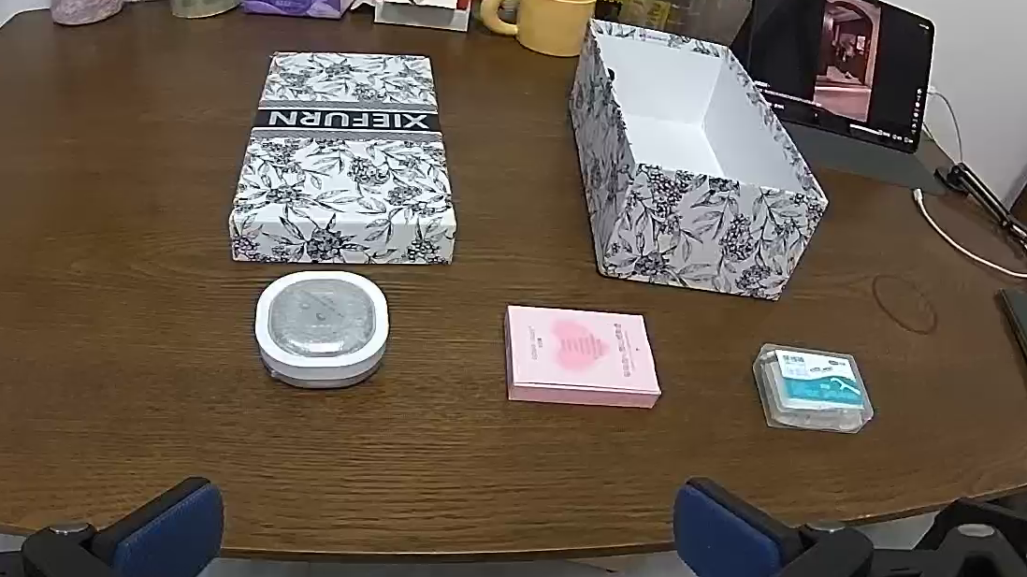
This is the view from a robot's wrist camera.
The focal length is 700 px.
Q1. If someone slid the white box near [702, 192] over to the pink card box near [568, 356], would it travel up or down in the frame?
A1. down

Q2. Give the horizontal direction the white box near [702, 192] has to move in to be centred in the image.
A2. left

